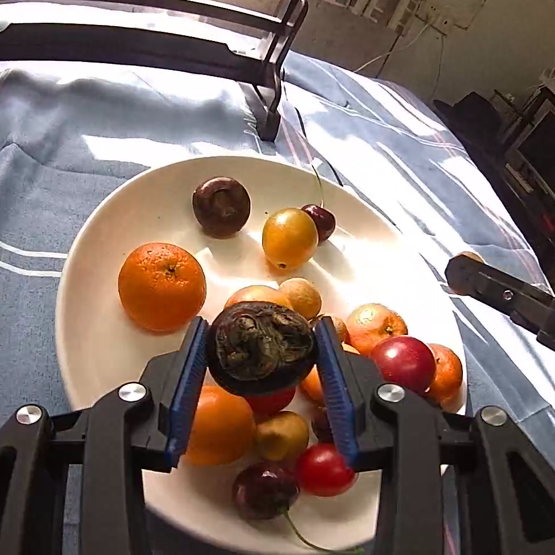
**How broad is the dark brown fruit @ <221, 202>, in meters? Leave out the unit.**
0.037

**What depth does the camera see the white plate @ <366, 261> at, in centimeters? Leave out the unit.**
26.5

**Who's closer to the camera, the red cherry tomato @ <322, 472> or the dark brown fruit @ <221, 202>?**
red cherry tomato

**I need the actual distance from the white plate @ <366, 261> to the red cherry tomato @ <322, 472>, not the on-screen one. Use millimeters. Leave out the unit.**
168

